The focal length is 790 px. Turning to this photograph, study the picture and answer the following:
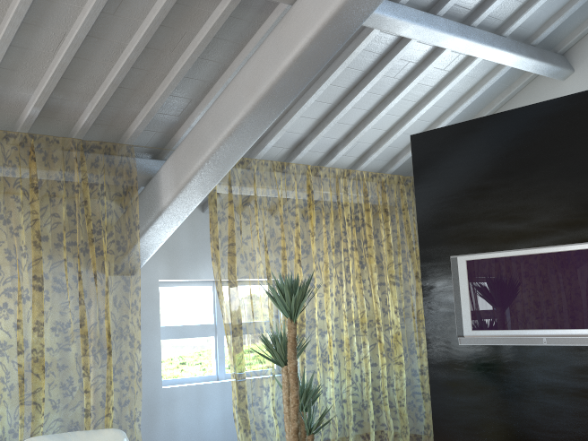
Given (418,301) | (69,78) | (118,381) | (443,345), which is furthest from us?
(418,301)

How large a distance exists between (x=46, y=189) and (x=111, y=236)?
112cm

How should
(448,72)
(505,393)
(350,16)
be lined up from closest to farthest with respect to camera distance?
(350,16) < (505,393) < (448,72)

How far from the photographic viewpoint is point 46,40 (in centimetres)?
482

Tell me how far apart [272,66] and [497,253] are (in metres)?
2.03

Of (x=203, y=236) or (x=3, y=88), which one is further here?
(x=203, y=236)

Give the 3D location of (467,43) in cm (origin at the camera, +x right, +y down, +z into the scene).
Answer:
(131, -134, 612)

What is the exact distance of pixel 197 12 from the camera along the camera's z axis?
512 cm

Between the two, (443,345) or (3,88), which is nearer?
(3,88)

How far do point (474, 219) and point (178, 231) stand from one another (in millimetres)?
2659

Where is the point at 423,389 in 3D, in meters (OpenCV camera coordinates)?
(3.25, 4.27, 20.59)

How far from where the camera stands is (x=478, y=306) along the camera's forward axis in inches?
226

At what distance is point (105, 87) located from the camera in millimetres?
5330

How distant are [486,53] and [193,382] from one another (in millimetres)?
3779

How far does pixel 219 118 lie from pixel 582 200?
7.98 feet

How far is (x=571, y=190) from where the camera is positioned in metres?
5.31

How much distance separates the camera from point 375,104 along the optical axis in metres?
6.90

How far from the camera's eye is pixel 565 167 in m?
5.35

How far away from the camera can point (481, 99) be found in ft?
24.6

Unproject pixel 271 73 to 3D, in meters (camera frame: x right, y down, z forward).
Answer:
(-0.15, -0.95, 5.09)

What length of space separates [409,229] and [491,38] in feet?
51.7

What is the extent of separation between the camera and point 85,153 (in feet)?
36.5

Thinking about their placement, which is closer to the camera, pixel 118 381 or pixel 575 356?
pixel 575 356
